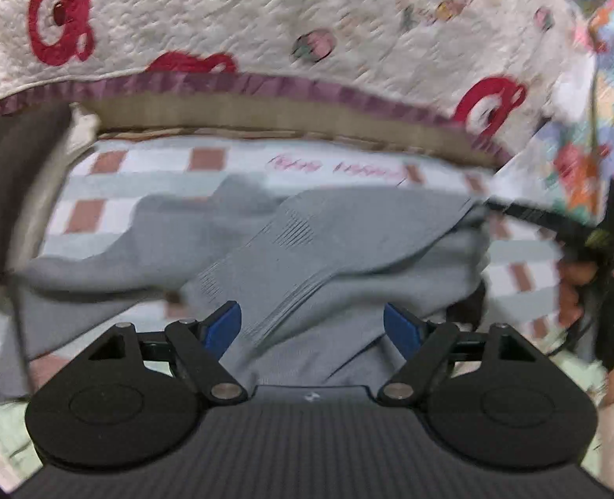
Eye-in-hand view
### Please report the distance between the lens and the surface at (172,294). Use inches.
Close to 13.8 inches.

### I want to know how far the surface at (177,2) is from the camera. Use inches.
12.3 inches.

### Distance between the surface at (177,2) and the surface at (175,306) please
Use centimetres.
They're about 47.3 centimetres apart.

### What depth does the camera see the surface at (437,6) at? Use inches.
I'd estimate 13.8 inches.

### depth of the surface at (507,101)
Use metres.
The surface at (507,101) sits about 0.506 metres away.

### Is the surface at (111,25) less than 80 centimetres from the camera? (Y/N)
Y

